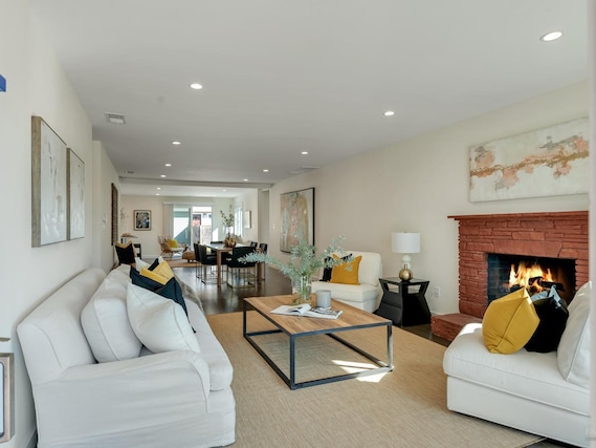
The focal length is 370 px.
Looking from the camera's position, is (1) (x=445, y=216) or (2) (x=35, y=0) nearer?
(2) (x=35, y=0)

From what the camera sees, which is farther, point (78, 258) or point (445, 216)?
point (445, 216)

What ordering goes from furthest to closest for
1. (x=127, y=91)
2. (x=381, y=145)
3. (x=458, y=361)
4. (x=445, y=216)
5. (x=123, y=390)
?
(x=381, y=145), (x=445, y=216), (x=127, y=91), (x=458, y=361), (x=123, y=390)

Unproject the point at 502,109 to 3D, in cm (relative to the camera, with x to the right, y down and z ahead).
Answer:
(211, -118, 387)

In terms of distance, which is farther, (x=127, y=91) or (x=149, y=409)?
(x=127, y=91)

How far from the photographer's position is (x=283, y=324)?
9.78 feet

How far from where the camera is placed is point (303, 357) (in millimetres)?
3378

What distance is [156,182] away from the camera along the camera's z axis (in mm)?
9324

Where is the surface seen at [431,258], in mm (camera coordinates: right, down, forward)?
(1693, 441, 4753)

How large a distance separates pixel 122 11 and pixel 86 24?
1.03 feet

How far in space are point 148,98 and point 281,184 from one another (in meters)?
6.43

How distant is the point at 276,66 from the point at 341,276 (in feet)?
10.1

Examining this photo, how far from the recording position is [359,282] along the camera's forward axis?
523cm

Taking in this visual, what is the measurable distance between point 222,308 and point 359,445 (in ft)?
11.5

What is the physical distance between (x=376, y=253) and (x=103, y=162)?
4237 mm

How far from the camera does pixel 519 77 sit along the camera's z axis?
122 inches

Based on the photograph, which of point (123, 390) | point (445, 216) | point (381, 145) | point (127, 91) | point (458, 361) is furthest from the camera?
point (381, 145)

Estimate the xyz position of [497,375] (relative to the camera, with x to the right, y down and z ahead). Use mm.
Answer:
(1187, 901, 2238)

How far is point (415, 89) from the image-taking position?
10.9 feet

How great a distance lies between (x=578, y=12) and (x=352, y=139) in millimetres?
3075

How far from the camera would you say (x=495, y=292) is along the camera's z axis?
405 centimetres

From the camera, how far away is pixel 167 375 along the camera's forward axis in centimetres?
189

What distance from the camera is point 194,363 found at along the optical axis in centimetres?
193
